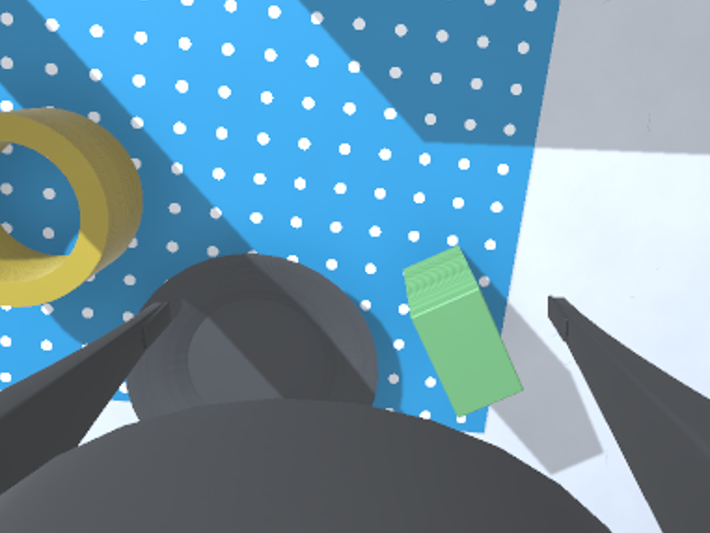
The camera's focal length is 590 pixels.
How far is the box @ column 459, row 332 from the point at column 446, row 403? Answer: Approximately 11.7 cm.
Please report the distance between the lens and the box @ column 459, row 332. Answer: 30.7 cm.
How far is the point at column 446, row 403 from where the picture was taken? Answer: About 40.9 cm.
Distance of the plate @ column 254, row 340 relative to the point at column 120, row 146? Answer: 14.4 cm or so.
How far is the plate @ column 254, row 340 from where the picture was taken? Answer: I'd say 39.3 cm.
Not the pixel distance, the real one: how far is the point at column 355, row 41 from the point at column 314, row 174? Answer: Approximately 8.3 cm.
